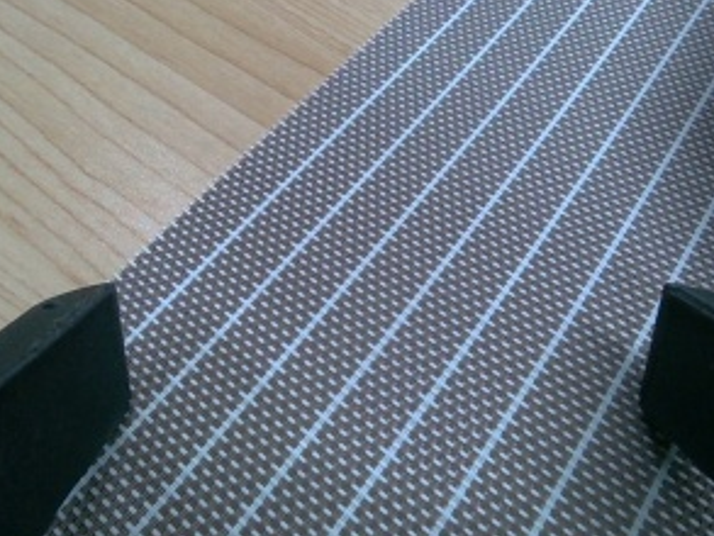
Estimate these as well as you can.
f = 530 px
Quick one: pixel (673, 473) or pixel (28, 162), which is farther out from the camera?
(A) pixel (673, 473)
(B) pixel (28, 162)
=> B
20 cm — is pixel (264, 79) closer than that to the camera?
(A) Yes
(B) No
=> A
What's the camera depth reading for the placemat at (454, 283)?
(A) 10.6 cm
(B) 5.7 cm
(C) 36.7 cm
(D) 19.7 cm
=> A
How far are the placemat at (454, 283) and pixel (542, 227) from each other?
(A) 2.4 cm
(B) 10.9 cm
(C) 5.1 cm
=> A
